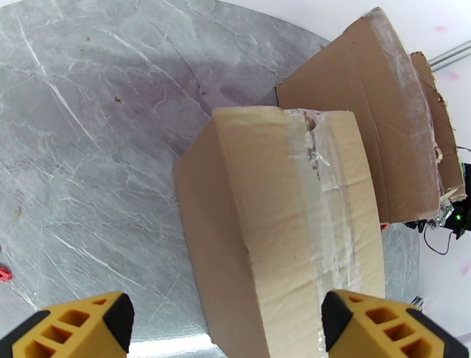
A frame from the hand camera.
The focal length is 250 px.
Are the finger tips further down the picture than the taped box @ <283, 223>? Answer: yes
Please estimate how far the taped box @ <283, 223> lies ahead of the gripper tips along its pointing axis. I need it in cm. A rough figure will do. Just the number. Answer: 6
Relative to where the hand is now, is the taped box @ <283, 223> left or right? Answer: right
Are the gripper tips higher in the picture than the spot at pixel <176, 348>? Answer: yes
